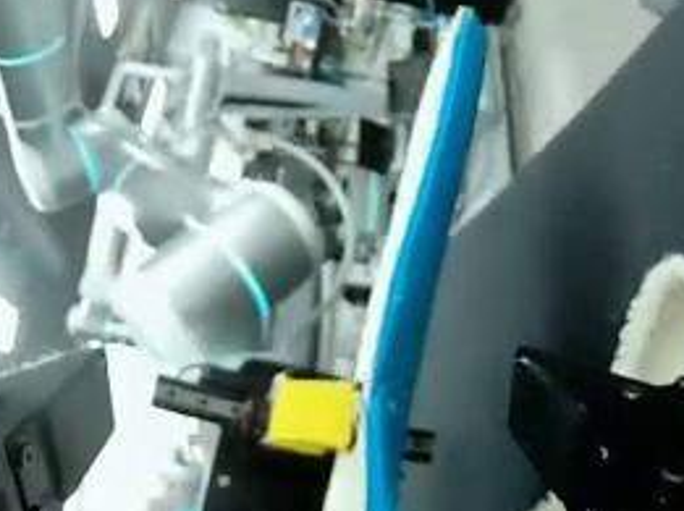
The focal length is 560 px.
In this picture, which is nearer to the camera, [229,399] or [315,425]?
[315,425]

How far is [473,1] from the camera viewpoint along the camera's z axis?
203.4 centimetres

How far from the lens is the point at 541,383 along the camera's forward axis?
0.330ft

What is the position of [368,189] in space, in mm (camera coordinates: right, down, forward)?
(155, -383, 3243)

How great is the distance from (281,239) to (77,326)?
1194mm

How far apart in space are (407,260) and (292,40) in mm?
2523

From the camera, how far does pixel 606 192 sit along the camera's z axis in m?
0.26

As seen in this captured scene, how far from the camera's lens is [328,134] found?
4.17 metres

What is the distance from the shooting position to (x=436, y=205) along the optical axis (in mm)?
128

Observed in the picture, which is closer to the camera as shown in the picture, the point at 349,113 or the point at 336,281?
the point at 336,281

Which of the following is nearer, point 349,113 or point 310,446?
point 310,446

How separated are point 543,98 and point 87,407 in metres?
1.90

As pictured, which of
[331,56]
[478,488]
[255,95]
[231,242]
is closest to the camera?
[478,488]

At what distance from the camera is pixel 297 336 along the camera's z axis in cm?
155.8

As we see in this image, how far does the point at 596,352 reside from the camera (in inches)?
10.09

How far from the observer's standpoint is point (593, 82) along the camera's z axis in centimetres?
145.7

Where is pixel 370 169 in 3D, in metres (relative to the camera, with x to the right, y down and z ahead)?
(0.132, -0.389, 2.487)

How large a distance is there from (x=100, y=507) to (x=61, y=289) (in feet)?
7.57

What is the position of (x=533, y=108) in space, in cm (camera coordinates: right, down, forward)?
(67.7, -49.8, 181.7)

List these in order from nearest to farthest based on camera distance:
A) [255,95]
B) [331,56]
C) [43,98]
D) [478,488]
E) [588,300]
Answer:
[588,300] → [478,488] → [43,98] → [255,95] → [331,56]

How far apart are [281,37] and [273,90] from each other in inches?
16.52

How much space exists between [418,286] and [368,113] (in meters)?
2.24

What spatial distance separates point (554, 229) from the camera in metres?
0.32
